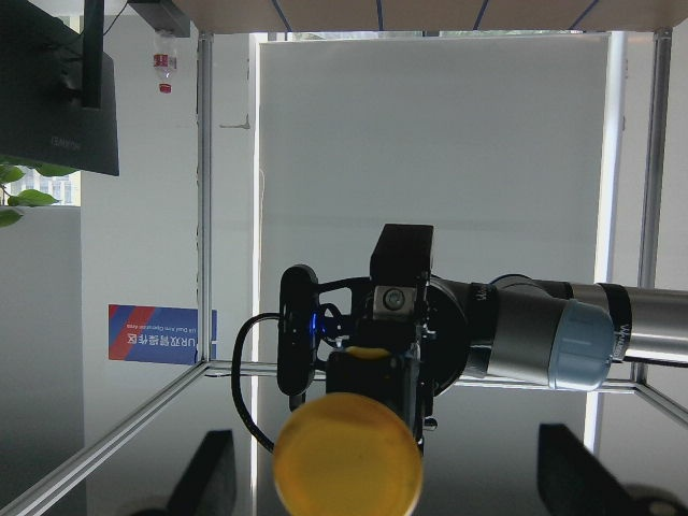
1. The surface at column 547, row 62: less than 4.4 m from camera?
Yes
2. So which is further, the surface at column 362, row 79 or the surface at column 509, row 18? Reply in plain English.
The surface at column 362, row 79 lies farther out.
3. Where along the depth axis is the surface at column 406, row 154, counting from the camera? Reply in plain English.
About 2.46 m.
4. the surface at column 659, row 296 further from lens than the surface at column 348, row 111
No
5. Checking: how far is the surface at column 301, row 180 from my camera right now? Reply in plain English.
The camera is 2.52 m from the surface at column 301, row 180.
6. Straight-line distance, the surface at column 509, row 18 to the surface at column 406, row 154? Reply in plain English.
Around 1.26 m.
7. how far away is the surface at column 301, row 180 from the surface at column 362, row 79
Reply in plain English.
Approximately 0.58 m.
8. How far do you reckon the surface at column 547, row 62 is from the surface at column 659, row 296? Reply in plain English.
Just about 2.16 m.
